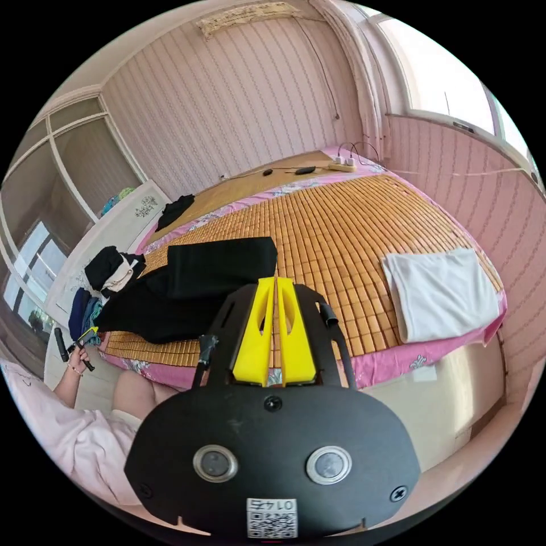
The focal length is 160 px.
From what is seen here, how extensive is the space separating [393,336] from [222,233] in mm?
813

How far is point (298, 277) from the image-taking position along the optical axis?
44.4 cm

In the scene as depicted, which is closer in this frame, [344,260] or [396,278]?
[396,278]

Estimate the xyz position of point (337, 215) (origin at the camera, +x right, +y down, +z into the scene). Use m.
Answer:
(0.246, -0.246, 0.562)

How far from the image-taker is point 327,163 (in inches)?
39.13

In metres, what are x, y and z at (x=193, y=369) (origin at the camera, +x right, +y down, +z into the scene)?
(-0.227, 0.254, 0.371)

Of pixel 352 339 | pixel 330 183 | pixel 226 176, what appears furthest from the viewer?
pixel 226 176

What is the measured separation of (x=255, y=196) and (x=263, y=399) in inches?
42.93

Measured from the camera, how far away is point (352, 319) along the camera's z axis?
12.75 inches

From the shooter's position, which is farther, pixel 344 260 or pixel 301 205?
pixel 301 205

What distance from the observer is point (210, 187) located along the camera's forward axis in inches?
66.03

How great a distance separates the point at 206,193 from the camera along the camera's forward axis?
1.56 meters

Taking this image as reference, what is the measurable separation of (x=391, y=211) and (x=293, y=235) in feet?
1.31

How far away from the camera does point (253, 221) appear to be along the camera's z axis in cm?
74.4

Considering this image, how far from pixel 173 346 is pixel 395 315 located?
638mm

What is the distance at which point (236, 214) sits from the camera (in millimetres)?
870

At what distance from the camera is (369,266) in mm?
383

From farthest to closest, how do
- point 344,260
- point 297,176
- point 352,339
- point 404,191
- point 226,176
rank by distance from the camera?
point 226,176, point 297,176, point 404,191, point 344,260, point 352,339

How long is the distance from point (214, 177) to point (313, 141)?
48.93 inches

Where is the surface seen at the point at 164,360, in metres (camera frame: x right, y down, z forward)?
(-0.367, 0.273, 0.418)

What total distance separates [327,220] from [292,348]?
1.936 ft

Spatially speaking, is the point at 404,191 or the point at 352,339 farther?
the point at 404,191

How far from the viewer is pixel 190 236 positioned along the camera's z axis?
936 mm
